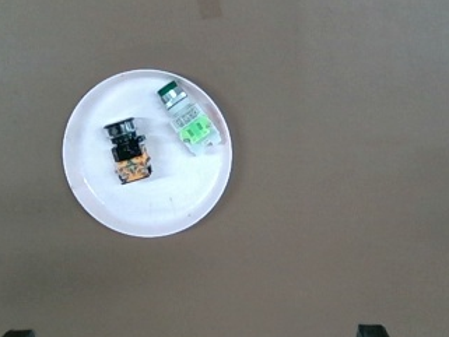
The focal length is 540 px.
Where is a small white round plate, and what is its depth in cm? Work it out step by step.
Position in the image: (162, 204)
Opposite edges: (63, 153), (231, 153)
Size in the image = 231 - 63 = 168 px
Real size ≈ 18.5 cm
Distance from the camera = focal length × real size / size in the image = 540 × 18.5 / 168 = 59.5 cm
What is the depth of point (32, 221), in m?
0.62
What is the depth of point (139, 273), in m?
0.62
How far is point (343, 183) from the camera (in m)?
0.61
